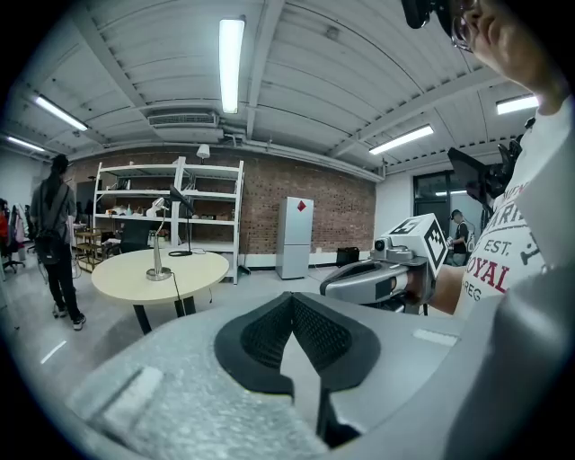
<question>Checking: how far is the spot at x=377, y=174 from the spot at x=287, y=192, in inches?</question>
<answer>112.1 in.</answer>
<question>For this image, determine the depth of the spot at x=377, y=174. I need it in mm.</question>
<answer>3415 mm.</answer>
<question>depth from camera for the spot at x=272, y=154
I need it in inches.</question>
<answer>106.5 in.</answer>
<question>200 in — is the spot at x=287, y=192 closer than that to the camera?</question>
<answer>Yes.</answer>
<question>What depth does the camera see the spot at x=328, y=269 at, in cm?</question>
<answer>309.8 cm.</answer>
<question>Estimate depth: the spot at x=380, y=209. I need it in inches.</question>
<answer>141.7 in.</answer>
